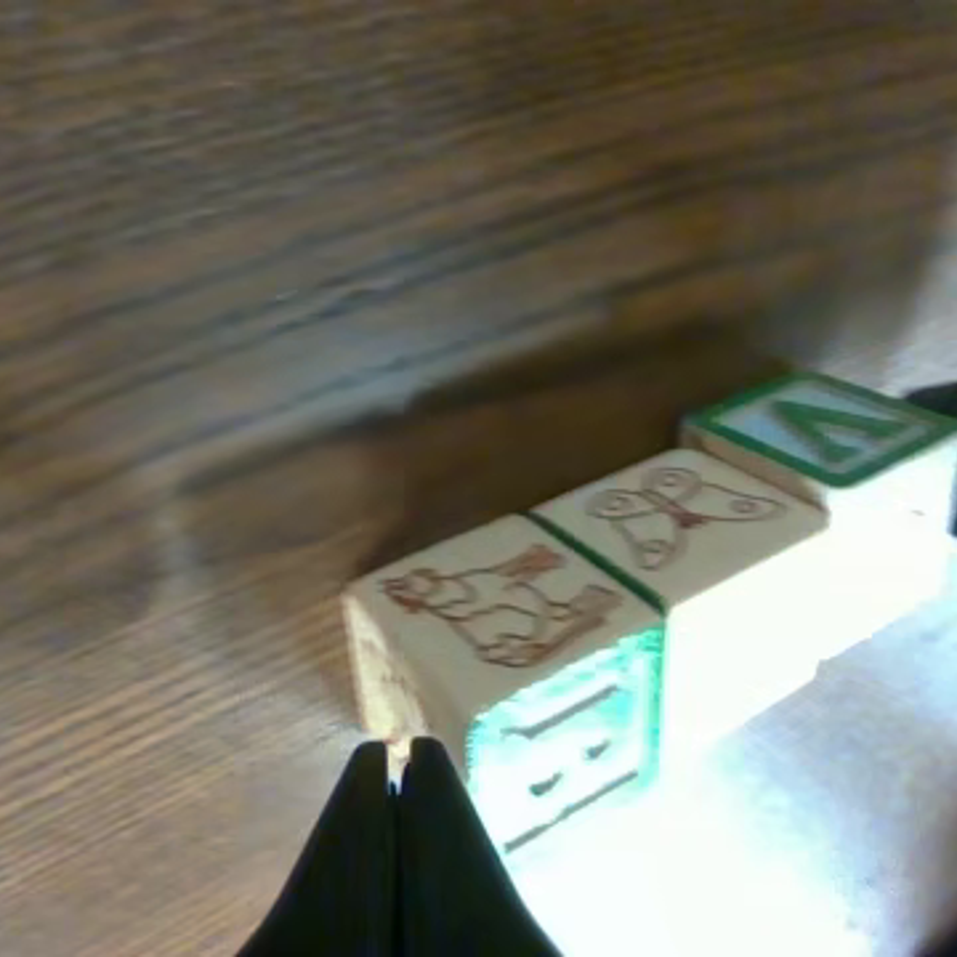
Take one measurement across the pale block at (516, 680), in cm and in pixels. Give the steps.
Physical size: about 3.8 cm
Opposite edges: (448, 540), (579, 807)
Size in the image = sqrt((579 - 448)^2 + (807 - 540)^2) = 297 px
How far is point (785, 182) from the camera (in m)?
0.128
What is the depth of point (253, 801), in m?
0.124
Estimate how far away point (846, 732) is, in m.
0.218
